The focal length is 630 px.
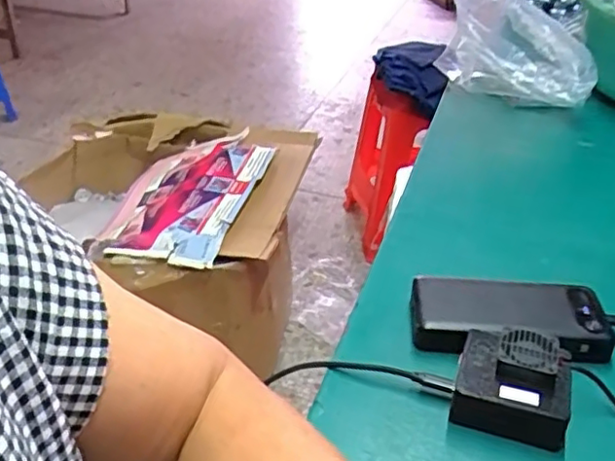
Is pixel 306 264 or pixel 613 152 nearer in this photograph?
pixel 613 152

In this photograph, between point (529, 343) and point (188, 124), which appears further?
point (188, 124)

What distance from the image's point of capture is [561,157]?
807 mm

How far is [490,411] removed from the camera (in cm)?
44.0

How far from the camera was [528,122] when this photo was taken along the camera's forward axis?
942mm

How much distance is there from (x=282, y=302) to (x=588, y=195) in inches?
35.29

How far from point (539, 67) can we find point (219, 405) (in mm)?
851

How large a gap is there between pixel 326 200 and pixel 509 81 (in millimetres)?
1169

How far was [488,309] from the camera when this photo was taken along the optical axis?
52.7 cm

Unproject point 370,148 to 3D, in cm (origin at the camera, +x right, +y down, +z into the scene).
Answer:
(19.9, -26.0, 201.3)

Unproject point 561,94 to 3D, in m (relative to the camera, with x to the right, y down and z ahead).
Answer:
(0.367, -0.195, 0.918)

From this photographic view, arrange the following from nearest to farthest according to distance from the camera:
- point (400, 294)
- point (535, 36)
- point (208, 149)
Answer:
point (400, 294) < point (535, 36) < point (208, 149)

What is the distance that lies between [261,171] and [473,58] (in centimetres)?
56.3

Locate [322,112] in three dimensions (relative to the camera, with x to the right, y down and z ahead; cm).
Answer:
(6.3, -49.2, 265.1)

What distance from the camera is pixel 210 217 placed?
4.225 ft

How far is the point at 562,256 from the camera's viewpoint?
624 millimetres

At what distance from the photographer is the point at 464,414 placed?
450 millimetres

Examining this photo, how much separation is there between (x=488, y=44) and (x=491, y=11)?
0.474 ft

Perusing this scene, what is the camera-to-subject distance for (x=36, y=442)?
0.799 ft

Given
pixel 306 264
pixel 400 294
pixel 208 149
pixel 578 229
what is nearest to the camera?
pixel 400 294

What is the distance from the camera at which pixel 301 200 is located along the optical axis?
2.093m

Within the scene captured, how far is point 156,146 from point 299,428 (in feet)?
4.682

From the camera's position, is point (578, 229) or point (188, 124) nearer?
point (578, 229)
